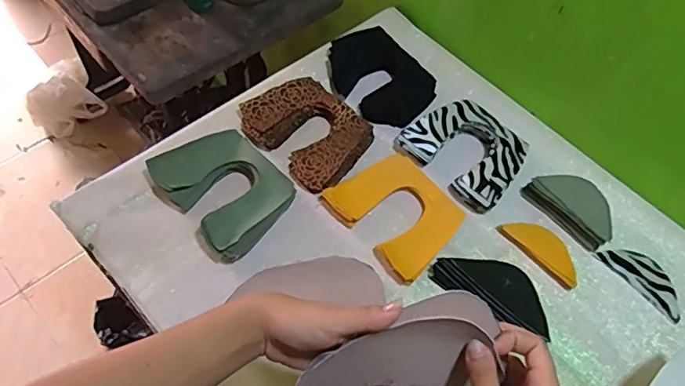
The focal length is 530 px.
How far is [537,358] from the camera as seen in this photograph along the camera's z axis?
1.185ft

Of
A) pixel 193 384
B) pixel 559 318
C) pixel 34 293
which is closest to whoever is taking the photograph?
pixel 193 384

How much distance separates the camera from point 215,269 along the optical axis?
65.1 cm

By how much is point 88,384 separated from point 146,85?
1.774 feet

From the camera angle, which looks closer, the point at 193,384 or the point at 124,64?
the point at 193,384

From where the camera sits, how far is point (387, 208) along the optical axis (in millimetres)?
696

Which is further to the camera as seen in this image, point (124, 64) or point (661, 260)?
point (124, 64)

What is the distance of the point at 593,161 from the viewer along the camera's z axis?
0.781m

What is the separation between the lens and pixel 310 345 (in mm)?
366

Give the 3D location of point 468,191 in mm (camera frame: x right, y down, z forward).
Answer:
(164, -3, 686)

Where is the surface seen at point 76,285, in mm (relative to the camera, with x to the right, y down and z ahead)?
(-690, 239, 1365)

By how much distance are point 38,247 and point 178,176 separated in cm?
100.4

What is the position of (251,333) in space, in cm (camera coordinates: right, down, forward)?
(-6.5, 10.0, 37.4)

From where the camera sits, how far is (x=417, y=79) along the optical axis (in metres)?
0.809

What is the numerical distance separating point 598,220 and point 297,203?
0.391 m

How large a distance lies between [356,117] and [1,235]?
121.5 centimetres

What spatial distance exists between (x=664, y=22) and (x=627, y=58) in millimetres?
66

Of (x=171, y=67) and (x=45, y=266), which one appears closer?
(x=171, y=67)

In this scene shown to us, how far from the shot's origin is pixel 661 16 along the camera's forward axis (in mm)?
592

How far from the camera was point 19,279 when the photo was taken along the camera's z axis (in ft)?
4.539

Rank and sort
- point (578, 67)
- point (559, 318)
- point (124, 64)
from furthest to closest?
point (124, 64), point (578, 67), point (559, 318)

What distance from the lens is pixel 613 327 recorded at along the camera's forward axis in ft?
2.090

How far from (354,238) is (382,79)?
11.00 inches
